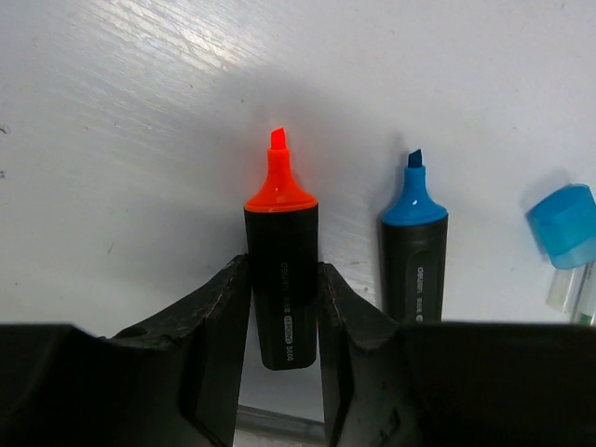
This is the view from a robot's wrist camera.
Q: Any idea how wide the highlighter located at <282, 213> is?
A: 0.026m
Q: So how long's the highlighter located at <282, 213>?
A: 0.097m
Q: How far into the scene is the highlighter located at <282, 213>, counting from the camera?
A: 0.128m
